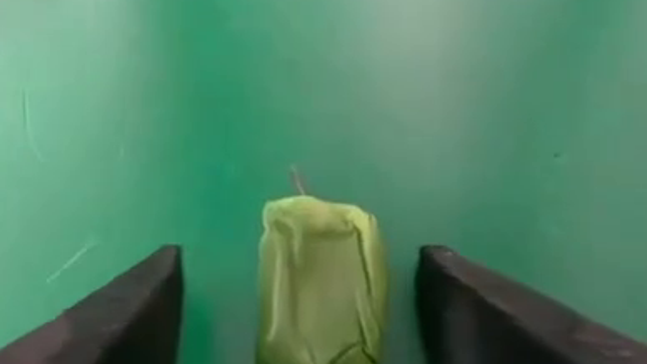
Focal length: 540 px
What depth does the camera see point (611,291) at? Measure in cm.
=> ~10.7 cm
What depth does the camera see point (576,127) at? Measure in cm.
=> ~13.0 cm
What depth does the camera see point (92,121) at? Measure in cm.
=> ~13.3 cm
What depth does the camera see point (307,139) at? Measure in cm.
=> ~12.8 cm
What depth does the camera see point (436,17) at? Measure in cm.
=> ~15.5 cm
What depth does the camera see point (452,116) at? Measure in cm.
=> ~13.2 cm
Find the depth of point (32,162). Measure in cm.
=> ~12.5 cm
